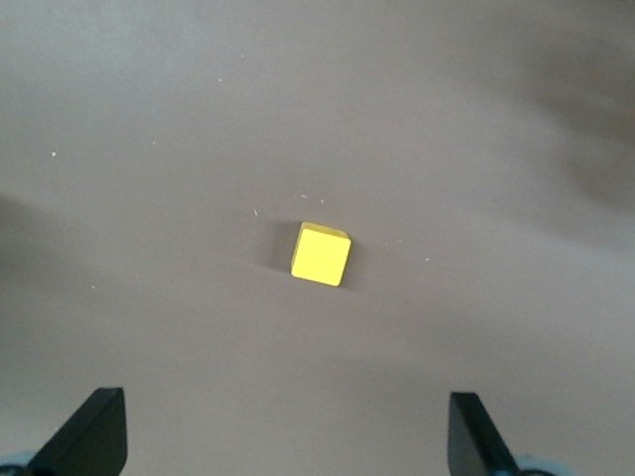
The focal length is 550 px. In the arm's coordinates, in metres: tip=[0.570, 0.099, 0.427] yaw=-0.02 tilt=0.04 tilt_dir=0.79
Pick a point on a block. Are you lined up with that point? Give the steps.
Block: pixel (321, 253)
Going straight down, the gripper lands at: (303, 232)
Offset right in the picture ≈ 0.017 m
Offset up in the picture ≈ -0.022 m
Picture right, in the arm's axes = (cos(yaw), sin(yaw)) = (cos(-0.02), sin(-0.02)) = (1.000, -0.020)
Picture up, in the arm's axes = (-sin(yaw), cos(yaw)) = (0.020, 1.000)
Move = offset right * picture right + offset up * picture up = 0.017 * (1.000, -0.020) + (-0.022) * (0.020, 1.000) = (0.017, -0.022) m
Goal = tip + move = (0.570, 0.099) + (0.017, -0.022) = (0.587, 0.077) m
Length of the move = sqrt(0.017^2 + (-0.022)^2) = 0.028 m
Lined up (within 0.02 m)? 0.028 >= 0.02, so no
